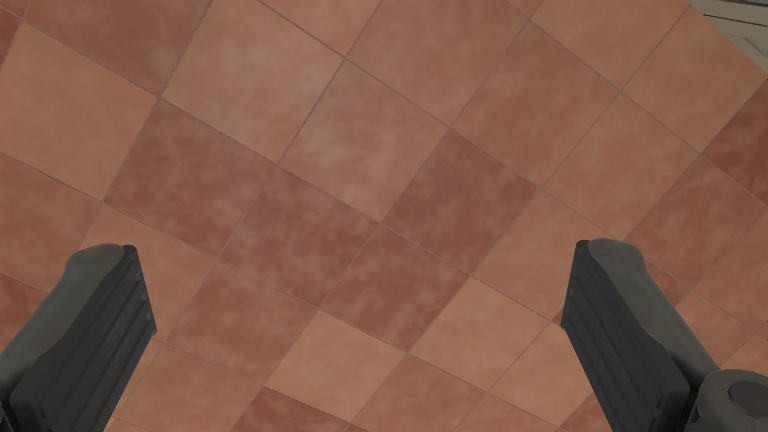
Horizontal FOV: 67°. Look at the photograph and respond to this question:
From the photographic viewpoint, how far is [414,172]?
120.8cm

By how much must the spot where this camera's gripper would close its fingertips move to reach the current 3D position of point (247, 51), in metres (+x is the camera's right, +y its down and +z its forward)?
(-0.244, -0.317, 0.936)

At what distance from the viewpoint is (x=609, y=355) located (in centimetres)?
11.2

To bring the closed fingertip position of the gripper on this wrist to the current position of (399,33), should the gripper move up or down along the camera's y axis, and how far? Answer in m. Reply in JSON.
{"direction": "up", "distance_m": 0.355}

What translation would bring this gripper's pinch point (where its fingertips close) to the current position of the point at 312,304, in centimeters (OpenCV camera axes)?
(-15.5, 18.3, 117.9)

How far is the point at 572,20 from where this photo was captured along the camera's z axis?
3.651 feet

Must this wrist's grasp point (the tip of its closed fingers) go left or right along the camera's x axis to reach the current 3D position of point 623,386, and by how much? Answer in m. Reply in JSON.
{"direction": "right", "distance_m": 0.050}

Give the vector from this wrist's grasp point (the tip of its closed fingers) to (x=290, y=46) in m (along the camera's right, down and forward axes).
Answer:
(-0.166, -0.327, 0.940)

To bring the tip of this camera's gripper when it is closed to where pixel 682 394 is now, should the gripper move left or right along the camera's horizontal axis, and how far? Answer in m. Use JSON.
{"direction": "right", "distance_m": 0.053}

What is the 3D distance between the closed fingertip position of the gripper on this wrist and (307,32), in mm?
1007

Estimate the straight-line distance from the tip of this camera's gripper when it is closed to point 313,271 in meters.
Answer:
1.159

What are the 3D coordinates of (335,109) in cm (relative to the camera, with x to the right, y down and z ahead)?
(-9.4, -20.7, 113.4)

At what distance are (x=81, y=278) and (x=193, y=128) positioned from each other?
1.064 metres

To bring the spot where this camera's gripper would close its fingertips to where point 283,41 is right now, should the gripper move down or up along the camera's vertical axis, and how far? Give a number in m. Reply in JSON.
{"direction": "up", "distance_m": 0.335}

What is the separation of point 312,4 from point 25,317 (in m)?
0.895

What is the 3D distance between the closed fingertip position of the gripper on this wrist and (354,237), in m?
1.122

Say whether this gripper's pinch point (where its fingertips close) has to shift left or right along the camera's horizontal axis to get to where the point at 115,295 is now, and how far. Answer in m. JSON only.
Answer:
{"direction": "left", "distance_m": 0.048}

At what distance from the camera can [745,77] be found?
1201 millimetres

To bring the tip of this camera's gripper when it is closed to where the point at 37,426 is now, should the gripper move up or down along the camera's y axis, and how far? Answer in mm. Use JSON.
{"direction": "down", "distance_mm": 18}

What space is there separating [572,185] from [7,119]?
1120 millimetres
